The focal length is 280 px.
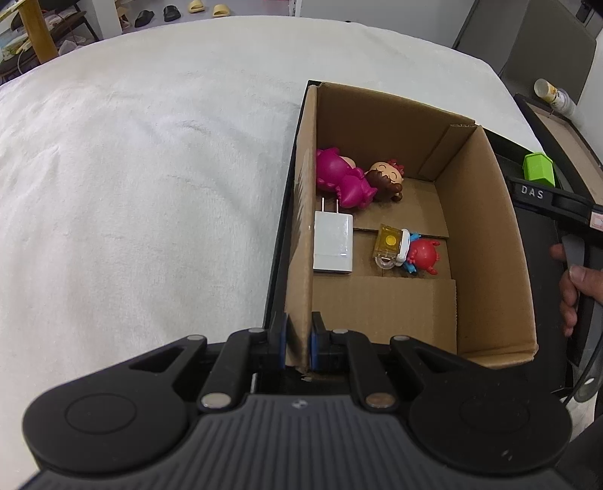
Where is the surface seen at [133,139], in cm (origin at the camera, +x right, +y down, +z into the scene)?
(-18.2, -12.4, 25.3)

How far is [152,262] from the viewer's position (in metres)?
0.20

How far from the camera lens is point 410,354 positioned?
7.9cm

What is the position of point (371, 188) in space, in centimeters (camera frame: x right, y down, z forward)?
(5.6, -4.9, 21.1)

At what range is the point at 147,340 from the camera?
7.07 inches

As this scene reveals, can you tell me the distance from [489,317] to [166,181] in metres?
0.29

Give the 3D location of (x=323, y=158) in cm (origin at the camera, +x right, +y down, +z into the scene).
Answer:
(1.9, -7.3, 21.1)

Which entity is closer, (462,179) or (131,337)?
(131,337)

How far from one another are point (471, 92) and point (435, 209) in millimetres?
317

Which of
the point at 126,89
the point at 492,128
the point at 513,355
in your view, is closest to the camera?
the point at 513,355

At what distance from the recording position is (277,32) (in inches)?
14.36

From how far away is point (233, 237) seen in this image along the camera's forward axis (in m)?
0.22

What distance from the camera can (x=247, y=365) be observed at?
0.08 m

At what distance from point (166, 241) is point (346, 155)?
0.552 feet

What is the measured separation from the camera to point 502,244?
0.15 metres

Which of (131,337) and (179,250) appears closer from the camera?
(131,337)

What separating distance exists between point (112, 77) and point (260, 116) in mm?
282

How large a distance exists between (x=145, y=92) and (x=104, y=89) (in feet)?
0.31

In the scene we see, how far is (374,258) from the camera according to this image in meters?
0.21

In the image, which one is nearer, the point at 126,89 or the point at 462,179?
the point at 462,179

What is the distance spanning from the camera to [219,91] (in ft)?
0.95

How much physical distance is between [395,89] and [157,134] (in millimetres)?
312

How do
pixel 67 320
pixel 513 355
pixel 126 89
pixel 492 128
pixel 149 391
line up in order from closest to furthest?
pixel 149 391
pixel 513 355
pixel 67 320
pixel 126 89
pixel 492 128
